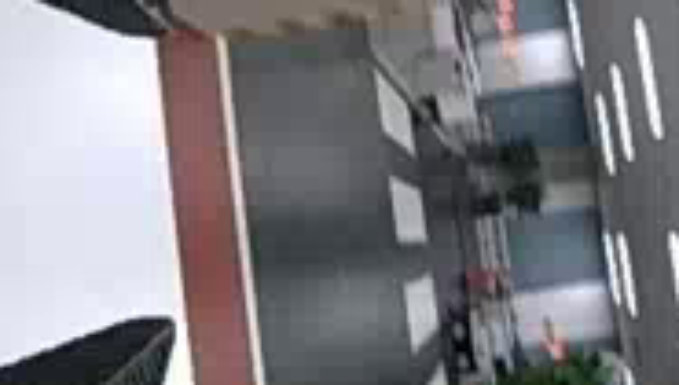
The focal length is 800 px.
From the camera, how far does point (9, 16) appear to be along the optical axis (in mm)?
451

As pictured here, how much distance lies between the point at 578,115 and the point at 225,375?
329.21 inches

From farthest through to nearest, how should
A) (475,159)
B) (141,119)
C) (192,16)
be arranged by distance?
(475,159), (192,16), (141,119)

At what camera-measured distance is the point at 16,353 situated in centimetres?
42.2

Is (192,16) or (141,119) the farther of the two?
(192,16)

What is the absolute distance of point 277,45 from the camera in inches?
163.98

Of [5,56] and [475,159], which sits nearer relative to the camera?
[5,56]

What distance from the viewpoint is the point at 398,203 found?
23.684ft

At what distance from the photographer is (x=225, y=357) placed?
3005 mm

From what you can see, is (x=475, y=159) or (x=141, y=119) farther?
(x=475, y=159)

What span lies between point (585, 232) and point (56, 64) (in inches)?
411.27

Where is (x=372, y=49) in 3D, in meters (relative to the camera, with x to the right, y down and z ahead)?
(0.305, -1.246, 6.944)

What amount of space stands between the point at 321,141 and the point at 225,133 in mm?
1586

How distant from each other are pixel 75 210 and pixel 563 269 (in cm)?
1031.7

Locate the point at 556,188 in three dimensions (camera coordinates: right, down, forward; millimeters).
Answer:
(2900, -48, 10373)

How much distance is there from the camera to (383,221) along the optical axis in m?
6.25

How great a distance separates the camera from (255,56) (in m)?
3.77

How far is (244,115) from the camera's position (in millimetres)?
3516

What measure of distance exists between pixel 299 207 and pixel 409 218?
352.7 cm

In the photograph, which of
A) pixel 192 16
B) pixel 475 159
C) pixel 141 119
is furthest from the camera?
pixel 475 159

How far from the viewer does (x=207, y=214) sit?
301.7 cm

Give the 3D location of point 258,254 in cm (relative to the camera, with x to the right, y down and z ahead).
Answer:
(-32.2, 25.9, 343.5)

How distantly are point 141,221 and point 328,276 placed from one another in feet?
12.87
